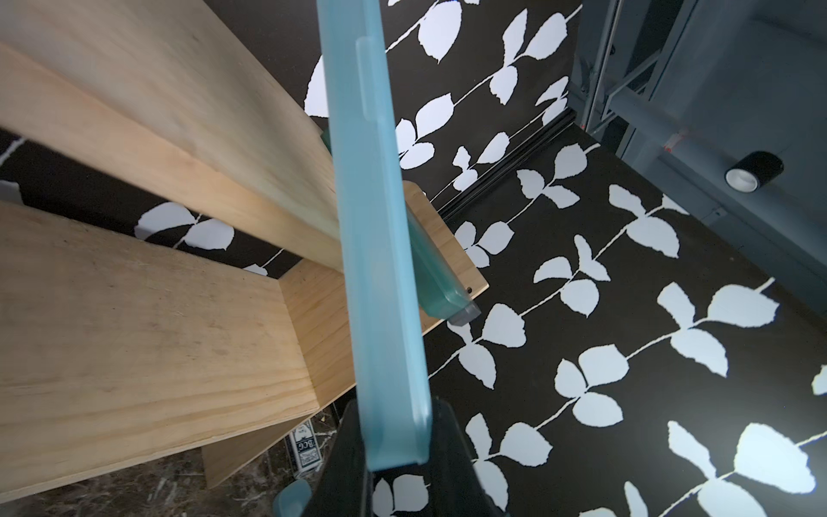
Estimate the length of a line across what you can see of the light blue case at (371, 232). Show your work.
Actual size ≈ 1.9 cm
Opposite edges: (340, 236), (407, 229)
Apparent size = √((407 − 340)² + (236 − 229)²) = 67 px
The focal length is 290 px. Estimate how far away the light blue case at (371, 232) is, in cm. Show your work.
Distance = focal length × actual size / apparent size = 290 × 1.9 / 67 = 8.2 cm
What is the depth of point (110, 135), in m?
0.07
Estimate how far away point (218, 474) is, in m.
0.41
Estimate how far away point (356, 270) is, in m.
0.08
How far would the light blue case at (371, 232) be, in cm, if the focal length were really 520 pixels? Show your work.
Distance = focal length × actual size / apparent size = 520 × 1.9 / 67 = 14.7 cm
